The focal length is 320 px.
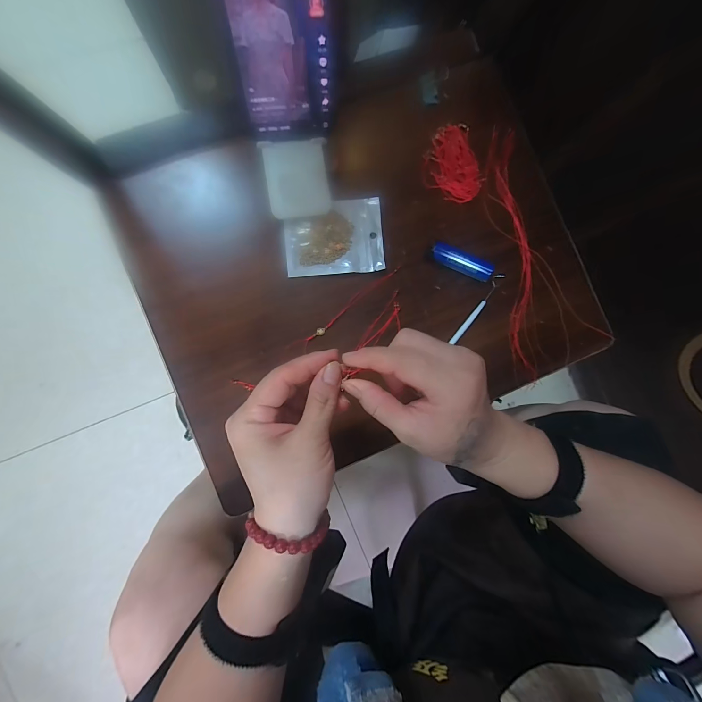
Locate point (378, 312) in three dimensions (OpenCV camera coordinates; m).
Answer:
(0.031, -0.043, 0.350)

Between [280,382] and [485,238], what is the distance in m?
0.293

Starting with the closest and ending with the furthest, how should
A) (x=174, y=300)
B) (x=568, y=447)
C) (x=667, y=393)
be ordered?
(x=568, y=447) → (x=174, y=300) → (x=667, y=393)

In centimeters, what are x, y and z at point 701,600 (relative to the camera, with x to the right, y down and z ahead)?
(24.4, 17.4, 21.9)

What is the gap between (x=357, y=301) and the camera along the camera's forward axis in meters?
0.349

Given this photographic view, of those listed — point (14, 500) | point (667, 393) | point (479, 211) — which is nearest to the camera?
point (479, 211)

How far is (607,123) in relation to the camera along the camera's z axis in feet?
1.897

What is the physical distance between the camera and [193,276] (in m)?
0.337

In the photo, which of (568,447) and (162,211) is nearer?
(568,447)

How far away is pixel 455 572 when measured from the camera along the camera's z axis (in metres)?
0.376

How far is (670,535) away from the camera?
0.219m

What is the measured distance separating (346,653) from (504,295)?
372 mm

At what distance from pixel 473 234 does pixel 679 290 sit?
1.328 ft

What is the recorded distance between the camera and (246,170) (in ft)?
1.176

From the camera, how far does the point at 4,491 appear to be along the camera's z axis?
675mm

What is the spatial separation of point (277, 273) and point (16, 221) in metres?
0.707

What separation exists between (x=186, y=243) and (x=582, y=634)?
561 millimetres

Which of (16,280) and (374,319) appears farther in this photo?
(16,280)

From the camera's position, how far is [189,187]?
1.131 ft

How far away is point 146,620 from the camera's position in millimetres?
247

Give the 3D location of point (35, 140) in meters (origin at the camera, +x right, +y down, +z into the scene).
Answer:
(-0.255, -0.170, 0.255)

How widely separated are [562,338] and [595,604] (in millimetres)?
267

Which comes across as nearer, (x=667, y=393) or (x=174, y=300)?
(x=174, y=300)
